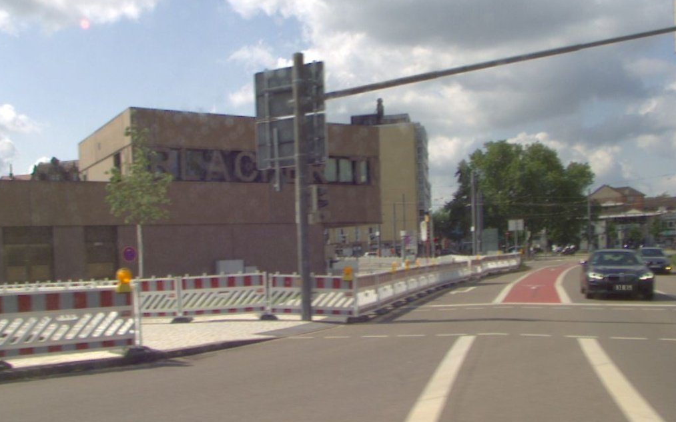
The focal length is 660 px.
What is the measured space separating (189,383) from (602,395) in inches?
176

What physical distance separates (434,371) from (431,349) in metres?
1.91

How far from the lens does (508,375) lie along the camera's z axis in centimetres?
780

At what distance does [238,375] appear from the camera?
8.18 metres

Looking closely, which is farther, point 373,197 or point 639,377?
point 373,197

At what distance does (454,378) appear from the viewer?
758cm

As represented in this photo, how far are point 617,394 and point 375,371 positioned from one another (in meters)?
2.72

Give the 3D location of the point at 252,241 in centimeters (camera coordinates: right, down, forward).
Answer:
(-389, 129, 2937)

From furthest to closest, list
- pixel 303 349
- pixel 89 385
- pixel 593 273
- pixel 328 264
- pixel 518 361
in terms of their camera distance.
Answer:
pixel 328 264 → pixel 593 273 → pixel 303 349 → pixel 518 361 → pixel 89 385

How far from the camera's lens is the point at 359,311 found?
15.8 m

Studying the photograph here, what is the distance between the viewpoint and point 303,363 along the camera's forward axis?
29.5 feet

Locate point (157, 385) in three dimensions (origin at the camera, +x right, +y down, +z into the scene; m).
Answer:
(-2.17, 2.00, 7.55)

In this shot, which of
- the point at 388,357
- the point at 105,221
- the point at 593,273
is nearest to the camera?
the point at 388,357

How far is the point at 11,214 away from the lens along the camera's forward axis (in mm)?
23573

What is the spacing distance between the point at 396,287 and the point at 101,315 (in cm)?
1077

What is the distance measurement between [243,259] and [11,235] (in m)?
9.73

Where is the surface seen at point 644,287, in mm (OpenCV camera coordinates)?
(8573, 2116, 19324)

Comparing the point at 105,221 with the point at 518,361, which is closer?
the point at 518,361

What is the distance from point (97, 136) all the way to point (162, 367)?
2439 cm

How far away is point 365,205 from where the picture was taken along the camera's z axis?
33122mm

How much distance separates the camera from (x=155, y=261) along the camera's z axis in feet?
87.5

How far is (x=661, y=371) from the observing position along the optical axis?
26.8 ft

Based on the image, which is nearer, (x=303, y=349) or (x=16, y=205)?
(x=303, y=349)
